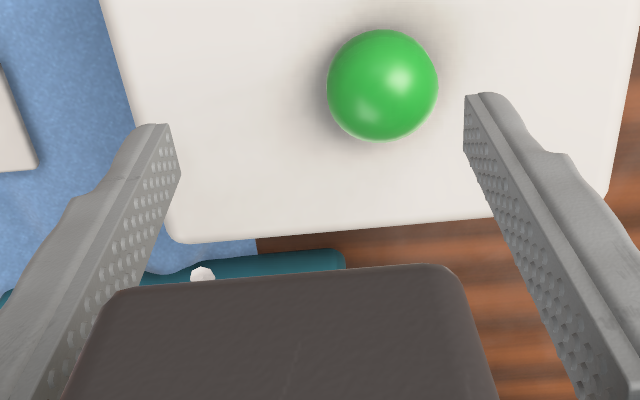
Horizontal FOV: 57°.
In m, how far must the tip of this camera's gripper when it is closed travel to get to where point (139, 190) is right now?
0.054

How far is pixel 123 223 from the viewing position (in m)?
0.125

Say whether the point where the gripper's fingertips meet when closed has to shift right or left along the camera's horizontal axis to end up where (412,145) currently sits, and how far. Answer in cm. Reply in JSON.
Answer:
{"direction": "right", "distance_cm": 3.8}

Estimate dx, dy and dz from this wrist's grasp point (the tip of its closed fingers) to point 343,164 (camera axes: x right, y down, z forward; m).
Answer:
(0.010, 0.003, 0.079)

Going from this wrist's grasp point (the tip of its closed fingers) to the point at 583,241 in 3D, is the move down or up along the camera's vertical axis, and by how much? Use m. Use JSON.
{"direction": "down", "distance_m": 0.025}

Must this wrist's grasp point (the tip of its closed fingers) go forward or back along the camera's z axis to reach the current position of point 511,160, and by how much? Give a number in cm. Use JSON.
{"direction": "back", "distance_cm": 3.9}

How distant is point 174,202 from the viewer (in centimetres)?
25.6

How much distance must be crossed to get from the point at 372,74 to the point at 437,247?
206mm

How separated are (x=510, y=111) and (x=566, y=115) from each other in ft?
0.335

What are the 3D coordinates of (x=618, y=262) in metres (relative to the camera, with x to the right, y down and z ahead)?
(0.048, 0.010, 0.096)

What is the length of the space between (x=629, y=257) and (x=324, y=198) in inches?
6.54

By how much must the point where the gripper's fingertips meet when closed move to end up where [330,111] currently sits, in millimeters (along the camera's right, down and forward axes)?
(4, -14, 49)

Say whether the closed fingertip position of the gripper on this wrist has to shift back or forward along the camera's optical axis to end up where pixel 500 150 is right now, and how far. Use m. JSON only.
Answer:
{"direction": "back", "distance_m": 0.035}

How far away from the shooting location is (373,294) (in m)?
0.048

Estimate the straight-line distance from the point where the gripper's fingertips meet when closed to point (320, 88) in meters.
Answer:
0.066

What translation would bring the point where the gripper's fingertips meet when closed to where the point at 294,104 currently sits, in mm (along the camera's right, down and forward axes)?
(-9, -19, 64)

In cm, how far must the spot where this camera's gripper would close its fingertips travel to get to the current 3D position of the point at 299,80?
6.6

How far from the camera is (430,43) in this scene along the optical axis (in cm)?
22.0

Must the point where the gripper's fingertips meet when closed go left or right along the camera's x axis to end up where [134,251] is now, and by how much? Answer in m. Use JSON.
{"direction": "left", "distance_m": 0.040}

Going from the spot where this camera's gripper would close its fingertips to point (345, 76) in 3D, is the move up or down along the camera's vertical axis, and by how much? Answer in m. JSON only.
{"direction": "up", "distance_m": 0.024}
